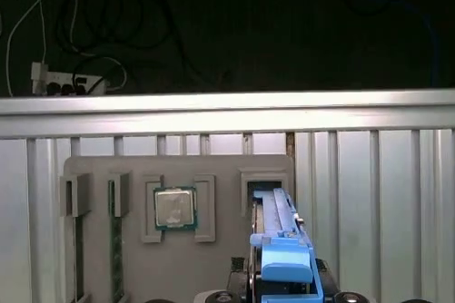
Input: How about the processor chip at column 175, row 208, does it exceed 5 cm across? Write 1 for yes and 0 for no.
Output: 0
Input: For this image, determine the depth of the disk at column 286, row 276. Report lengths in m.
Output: It's about 0.121 m away.
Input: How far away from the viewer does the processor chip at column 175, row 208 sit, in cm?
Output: I'd say 31.2 cm.
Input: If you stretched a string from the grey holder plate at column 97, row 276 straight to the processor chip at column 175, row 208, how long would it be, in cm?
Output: Somewhere around 9.7 cm.
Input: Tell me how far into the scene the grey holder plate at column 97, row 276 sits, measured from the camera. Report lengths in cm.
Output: About 32.1 cm.
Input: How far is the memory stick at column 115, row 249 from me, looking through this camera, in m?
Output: Depth: 0.312 m.
